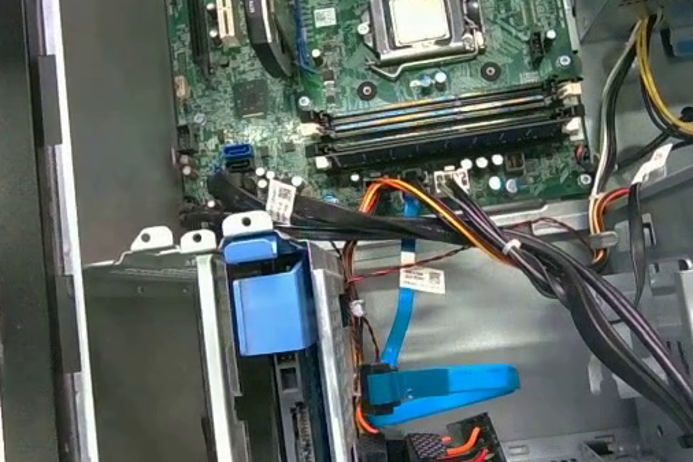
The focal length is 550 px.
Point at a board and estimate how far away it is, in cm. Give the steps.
Pixel: (230, 104)
Edges: (171, 60), (577, 60)
Apparent size = 577 - 171 = 406 px
Actual size ~ 25.0 cm
Depth = focal length * actual size / apparent size = 550 * 25.0 / 406 = 33.9 cm
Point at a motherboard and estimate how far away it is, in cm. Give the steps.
Pixel: (352, 50)
Edges: (173, 60), (577, 60)
Apparent size = 577 - 173 = 404 px
Actual size ~ 24.9 cm
Depth = focal length * actual size / apparent size = 550 * 24.9 / 404 = 33.9 cm
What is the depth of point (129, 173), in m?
0.266
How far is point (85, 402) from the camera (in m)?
0.175
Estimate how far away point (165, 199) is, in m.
0.303
